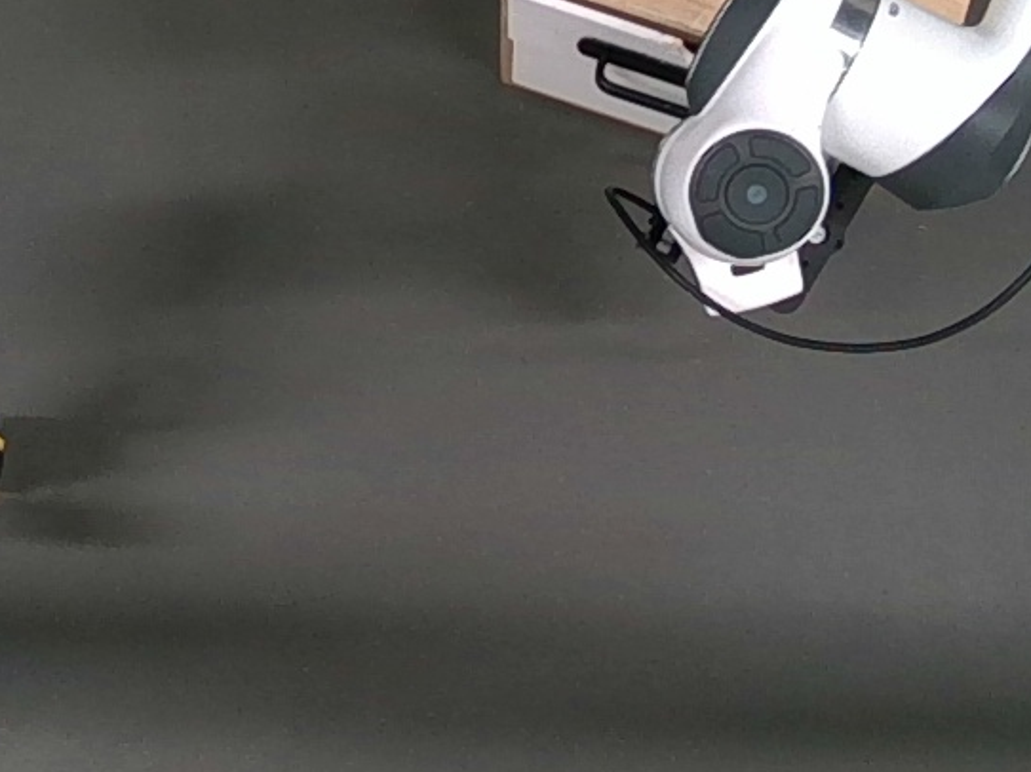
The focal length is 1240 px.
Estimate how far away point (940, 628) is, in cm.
97.1
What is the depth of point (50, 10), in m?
1.21
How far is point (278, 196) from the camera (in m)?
1.13
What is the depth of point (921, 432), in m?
1.03
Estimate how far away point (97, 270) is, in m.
1.11
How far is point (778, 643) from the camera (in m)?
0.98
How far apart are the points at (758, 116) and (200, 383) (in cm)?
60.1
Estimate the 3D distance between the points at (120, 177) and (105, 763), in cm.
49.6
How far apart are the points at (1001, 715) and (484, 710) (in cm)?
39.5
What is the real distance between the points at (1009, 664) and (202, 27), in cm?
88.1
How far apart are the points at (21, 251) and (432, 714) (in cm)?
53.4
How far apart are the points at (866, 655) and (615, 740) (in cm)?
20.8
